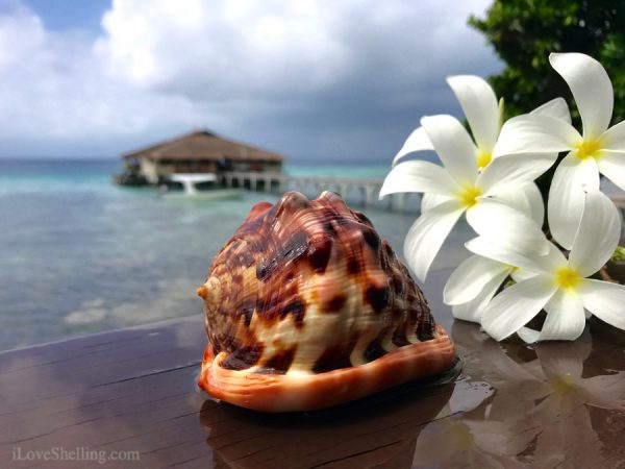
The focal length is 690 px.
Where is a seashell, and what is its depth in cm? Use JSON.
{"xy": [313, 311], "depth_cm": 29.1}
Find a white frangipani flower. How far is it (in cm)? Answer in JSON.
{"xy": [578, 145], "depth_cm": 30.0}
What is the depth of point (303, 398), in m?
0.29
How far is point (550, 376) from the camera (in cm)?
29.9
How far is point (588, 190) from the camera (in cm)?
29.7
